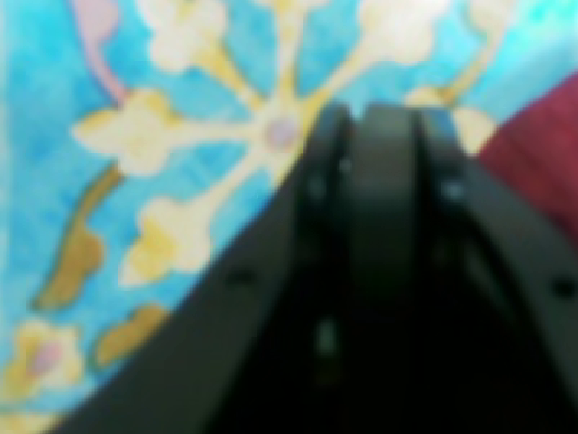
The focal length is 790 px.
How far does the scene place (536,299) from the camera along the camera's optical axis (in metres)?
0.08

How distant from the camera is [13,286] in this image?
128mm

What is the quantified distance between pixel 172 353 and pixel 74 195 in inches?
2.22

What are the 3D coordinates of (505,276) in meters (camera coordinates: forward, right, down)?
(0.083, 0.023, 0.006)

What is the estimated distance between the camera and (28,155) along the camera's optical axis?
0.12 metres

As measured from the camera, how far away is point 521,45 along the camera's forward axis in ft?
0.36

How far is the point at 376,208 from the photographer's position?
0.291ft

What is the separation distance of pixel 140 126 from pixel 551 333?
72mm

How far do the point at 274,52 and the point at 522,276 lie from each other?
2.15 inches

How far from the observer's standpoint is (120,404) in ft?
0.23

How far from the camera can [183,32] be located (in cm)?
11.9

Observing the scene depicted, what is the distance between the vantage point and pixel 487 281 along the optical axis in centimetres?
8.6

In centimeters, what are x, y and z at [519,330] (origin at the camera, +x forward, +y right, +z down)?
(7.8, 2.4, 1.2)

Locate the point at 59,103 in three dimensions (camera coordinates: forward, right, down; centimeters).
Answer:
(12.3, -3.3, -1.7)

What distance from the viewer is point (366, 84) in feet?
0.38
